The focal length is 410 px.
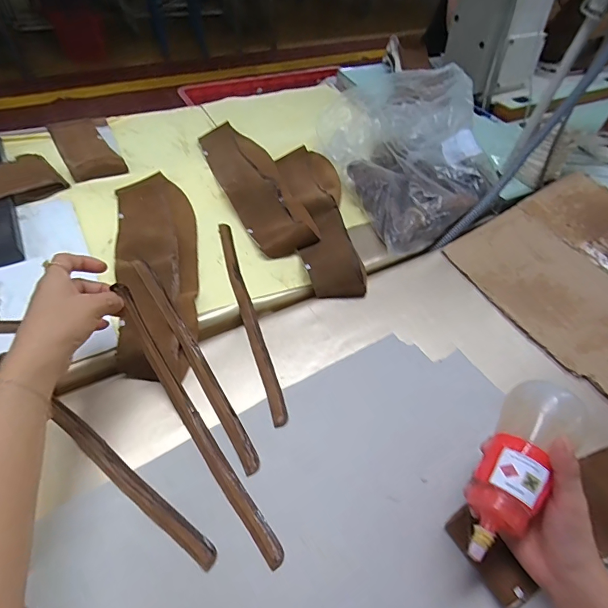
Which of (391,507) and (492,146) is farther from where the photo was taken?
(492,146)

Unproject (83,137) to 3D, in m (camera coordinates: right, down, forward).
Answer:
(-0.382, -0.288, 0.707)

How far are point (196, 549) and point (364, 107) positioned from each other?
746 millimetres

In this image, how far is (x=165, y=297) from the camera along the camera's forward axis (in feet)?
1.673

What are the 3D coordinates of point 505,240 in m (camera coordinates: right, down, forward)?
(0.314, -0.099, 0.635)

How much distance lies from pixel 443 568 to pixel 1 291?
1.904 ft

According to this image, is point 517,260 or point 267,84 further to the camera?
point 267,84

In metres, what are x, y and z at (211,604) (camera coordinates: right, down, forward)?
(-0.077, 0.252, 0.342)

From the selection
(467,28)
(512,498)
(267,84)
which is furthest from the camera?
(267,84)

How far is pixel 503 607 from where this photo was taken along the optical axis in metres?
0.350

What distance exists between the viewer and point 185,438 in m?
0.427

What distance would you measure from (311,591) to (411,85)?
0.771 metres

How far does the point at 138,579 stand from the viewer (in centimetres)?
34.9

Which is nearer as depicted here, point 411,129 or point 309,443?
point 309,443

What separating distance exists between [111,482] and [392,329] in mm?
362

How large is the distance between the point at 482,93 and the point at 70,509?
1010 millimetres

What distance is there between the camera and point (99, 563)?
13.92 inches

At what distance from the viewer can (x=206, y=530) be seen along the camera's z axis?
14.72 inches

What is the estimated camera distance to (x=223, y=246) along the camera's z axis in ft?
1.942

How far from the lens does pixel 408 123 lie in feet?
2.403

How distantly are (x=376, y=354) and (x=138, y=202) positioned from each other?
0.419 meters

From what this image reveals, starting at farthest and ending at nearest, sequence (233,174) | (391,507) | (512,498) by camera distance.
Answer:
1. (233,174)
2. (391,507)
3. (512,498)

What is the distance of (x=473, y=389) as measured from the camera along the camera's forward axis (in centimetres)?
49.1
